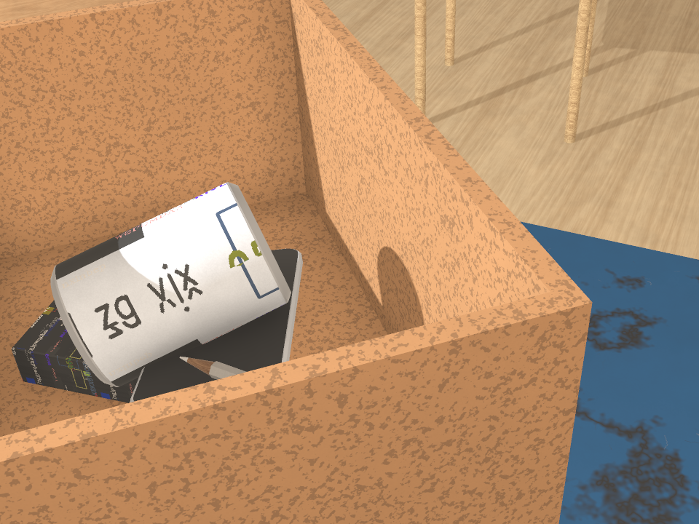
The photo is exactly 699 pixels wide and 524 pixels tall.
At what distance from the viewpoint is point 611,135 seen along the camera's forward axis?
2260 millimetres

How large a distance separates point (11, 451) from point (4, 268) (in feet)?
1.282

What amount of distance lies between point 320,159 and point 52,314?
8.21 inches

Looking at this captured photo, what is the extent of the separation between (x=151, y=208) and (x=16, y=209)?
0.310 feet

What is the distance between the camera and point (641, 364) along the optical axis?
54.7 cm

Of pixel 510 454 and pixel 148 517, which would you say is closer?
pixel 148 517

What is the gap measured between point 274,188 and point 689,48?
7.500 ft

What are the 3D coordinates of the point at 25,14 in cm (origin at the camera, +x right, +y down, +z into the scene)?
(-105.0, -80.3, 292.7)

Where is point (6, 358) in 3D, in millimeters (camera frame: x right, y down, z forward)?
(-215, 61, 567)

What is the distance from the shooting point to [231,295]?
0.465 metres

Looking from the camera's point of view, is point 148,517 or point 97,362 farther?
point 97,362

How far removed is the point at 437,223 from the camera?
43.4cm

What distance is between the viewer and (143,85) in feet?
2.019

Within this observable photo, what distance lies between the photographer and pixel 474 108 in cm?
240.7

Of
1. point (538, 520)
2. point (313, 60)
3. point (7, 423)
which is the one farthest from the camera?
point (313, 60)

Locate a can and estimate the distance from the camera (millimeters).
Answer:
[168, 285], 457 millimeters

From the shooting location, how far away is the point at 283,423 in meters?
0.311

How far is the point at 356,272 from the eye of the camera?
611mm
